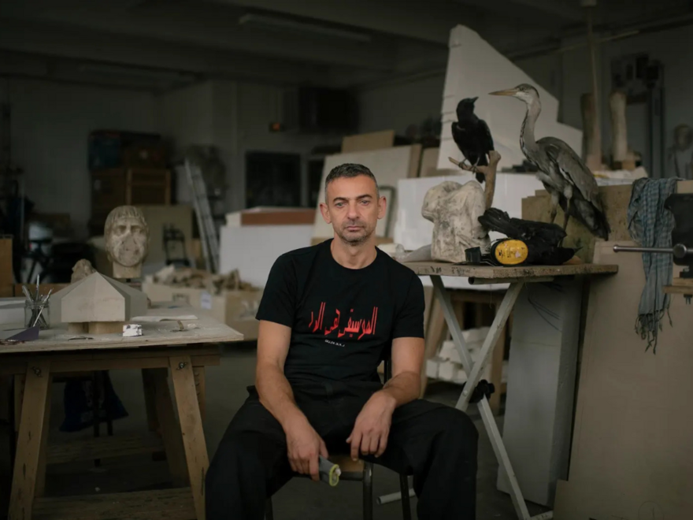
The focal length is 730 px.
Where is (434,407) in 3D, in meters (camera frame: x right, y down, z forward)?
(0.24, 0.41, 2.01)

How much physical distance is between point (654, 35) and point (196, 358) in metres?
6.37

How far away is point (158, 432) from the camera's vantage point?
333 centimetres

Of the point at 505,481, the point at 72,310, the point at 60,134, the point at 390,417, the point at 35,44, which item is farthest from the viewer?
the point at 60,134

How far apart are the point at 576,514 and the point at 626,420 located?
1.31ft

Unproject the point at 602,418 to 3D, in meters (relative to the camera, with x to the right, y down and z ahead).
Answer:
(0.94, 0.58, 2.68)

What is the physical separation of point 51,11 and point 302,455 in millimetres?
7011

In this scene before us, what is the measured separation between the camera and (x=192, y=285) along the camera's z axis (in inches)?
257

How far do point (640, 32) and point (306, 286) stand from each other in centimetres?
609

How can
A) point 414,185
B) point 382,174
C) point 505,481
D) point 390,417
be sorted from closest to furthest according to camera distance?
point 390,417, point 505,481, point 414,185, point 382,174

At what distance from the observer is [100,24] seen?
25.6 ft

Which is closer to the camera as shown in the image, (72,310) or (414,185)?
(72,310)

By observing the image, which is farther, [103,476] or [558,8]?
[558,8]

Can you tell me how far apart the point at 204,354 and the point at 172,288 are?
422 cm

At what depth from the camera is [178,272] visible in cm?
685

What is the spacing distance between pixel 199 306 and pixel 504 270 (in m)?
4.33

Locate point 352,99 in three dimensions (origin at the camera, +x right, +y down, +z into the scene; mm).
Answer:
(88, -2390, 10891)

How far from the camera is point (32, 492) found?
2.24m

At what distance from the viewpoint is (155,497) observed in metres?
2.50

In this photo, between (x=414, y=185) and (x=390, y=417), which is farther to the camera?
(x=414, y=185)

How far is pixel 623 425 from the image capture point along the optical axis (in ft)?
8.60

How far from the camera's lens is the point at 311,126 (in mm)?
10484

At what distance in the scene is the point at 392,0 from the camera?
7.76 meters
